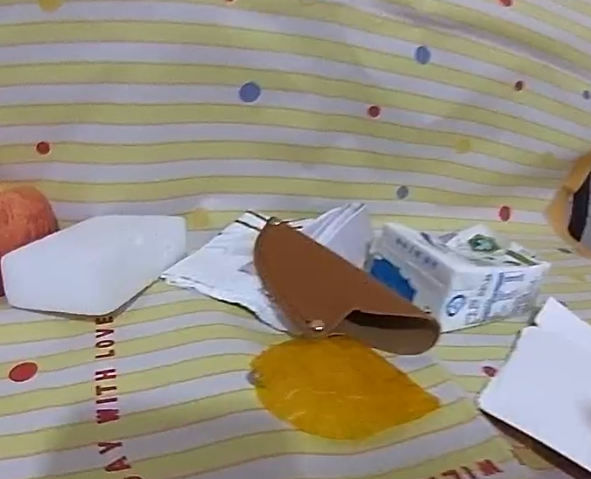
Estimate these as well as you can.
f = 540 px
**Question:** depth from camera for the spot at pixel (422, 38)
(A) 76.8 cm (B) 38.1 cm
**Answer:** (B)

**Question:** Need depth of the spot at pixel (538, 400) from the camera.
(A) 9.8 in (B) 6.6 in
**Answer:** (A)

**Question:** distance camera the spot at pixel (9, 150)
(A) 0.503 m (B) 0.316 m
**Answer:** (B)

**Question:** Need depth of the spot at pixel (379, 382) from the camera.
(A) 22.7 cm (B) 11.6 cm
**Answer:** (A)

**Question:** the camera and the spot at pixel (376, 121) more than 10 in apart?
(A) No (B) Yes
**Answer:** (B)

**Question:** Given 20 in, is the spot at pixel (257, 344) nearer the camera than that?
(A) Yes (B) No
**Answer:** (A)

